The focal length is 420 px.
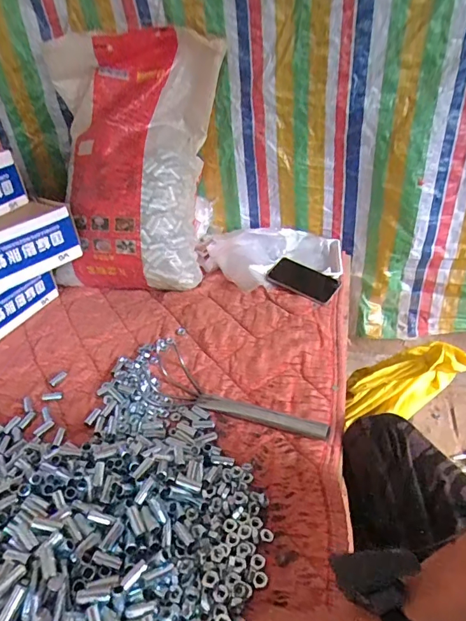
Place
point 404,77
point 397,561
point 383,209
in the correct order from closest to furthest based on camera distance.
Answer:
point 397,561
point 404,77
point 383,209

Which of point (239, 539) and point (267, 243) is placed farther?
point (267, 243)

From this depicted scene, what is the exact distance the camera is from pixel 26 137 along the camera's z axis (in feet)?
3.163

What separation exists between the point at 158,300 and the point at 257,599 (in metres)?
0.609

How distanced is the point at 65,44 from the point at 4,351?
59.7 centimetres

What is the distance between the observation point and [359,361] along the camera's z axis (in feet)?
4.168

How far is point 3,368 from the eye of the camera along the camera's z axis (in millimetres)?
775

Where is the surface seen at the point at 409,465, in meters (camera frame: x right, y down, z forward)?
(0.227, 0.200, 0.546)

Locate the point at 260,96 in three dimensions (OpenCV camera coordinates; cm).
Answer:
(5.2, -40.9, 81.1)

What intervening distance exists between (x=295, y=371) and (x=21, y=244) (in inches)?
21.18

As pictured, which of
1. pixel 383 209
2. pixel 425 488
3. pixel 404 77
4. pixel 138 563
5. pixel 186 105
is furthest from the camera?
pixel 383 209

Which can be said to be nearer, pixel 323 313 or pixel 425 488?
pixel 425 488

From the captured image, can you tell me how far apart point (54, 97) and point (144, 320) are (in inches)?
19.74

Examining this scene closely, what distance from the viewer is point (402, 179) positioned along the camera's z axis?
2.966ft

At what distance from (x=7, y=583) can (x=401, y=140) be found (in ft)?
3.066

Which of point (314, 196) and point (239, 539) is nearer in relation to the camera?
point (239, 539)

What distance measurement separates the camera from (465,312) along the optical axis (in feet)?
3.449

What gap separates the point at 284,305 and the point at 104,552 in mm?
552

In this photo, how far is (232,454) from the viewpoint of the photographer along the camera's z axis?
604mm

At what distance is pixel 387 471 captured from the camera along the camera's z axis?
55.3cm

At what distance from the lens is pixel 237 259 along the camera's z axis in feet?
3.115

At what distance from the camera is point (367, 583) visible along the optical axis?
36.2 centimetres

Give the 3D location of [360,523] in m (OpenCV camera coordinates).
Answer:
(0.162, 0.271, 0.539)
